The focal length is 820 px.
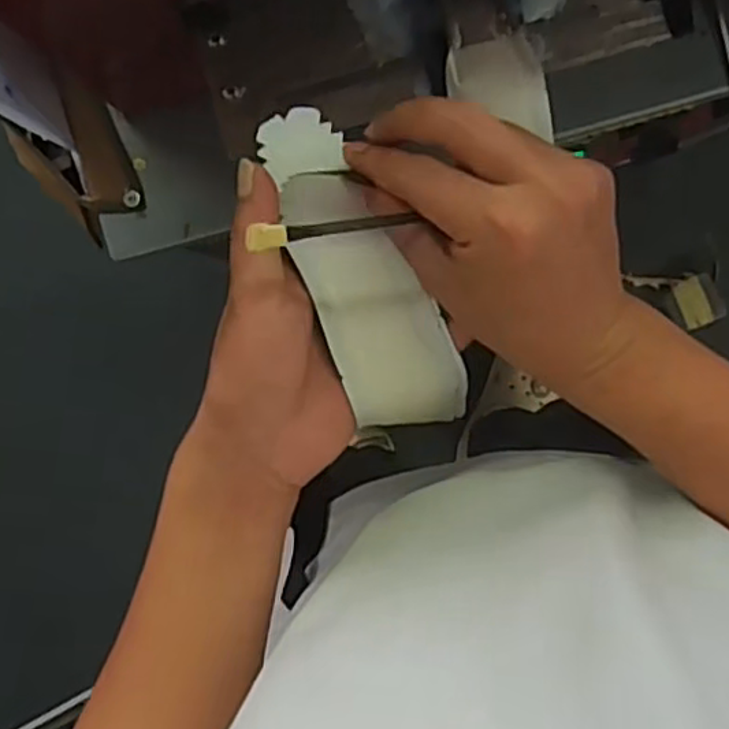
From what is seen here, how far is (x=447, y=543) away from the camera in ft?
1.18

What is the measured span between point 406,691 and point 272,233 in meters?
0.17

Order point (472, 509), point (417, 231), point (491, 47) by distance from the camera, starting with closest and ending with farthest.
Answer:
point (417, 231)
point (472, 509)
point (491, 47)

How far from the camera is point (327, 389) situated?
36.7cm

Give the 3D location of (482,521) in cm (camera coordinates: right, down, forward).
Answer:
(5.1, 6.9, 36.5)

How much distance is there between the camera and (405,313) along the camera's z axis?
1.238 ft

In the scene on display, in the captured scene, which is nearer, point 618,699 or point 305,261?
point 618,699

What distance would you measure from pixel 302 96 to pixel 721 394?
268 millimetres

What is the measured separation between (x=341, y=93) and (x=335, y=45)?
0.03 m

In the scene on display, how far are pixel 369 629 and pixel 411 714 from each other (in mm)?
47

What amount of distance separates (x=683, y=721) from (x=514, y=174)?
0.19 meters

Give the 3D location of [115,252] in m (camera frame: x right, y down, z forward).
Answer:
(-0.180, -0.081, 0.581)

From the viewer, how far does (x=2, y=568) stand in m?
1.41

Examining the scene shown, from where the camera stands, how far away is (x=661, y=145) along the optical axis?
68.7cm

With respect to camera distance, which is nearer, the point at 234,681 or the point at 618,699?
the point at 618,699

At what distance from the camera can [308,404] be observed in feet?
1.18

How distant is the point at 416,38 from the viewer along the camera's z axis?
440 millimetres

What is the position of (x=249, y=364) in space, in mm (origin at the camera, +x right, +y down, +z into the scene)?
(-47, 0, 336)

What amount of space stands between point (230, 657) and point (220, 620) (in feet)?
0.05

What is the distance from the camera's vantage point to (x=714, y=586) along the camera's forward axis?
0.31 metres

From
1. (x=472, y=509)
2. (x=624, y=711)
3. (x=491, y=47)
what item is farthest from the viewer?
(x=491, y=47)

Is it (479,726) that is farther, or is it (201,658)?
(201,658)

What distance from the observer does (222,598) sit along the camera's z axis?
35.1 centimetres
